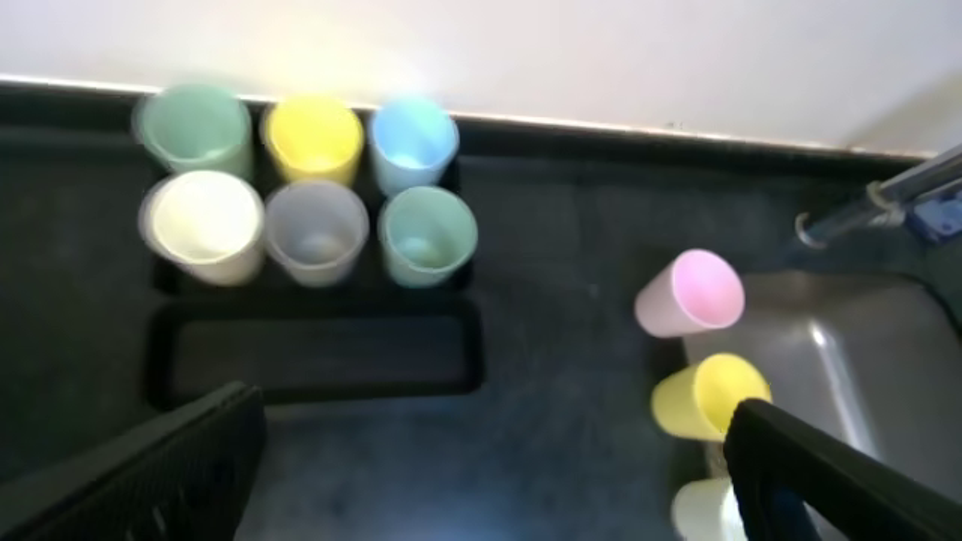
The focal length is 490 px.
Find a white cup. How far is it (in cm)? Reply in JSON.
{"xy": [202, 209], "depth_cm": 36.8}
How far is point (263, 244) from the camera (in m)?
0.38
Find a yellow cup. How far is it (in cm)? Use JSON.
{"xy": [699, 392], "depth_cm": 42.4}
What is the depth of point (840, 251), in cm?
65.3
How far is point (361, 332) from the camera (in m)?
0.44
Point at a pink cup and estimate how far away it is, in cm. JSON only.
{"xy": [689, 302], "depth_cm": 48.2}
